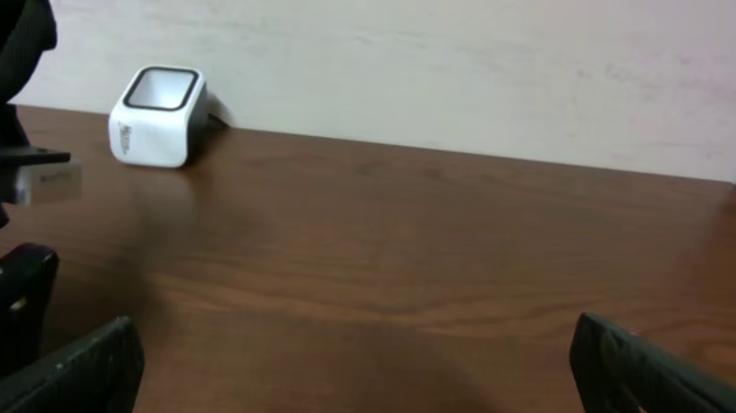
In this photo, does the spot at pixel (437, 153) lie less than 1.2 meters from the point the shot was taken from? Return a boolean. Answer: true
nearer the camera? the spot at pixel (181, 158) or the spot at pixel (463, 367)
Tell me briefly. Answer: The spot at pixel (463, 367), it seems.
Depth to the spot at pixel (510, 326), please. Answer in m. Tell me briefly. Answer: About 0.326 meters.
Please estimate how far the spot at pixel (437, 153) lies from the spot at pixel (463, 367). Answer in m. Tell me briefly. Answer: Around 0.349 meters, point to point.
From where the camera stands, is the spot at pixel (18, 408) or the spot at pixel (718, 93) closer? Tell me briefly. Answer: The spot at pixel (18, 408), I think.
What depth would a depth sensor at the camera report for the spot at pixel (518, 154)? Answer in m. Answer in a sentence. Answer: That's 0.602 meters.
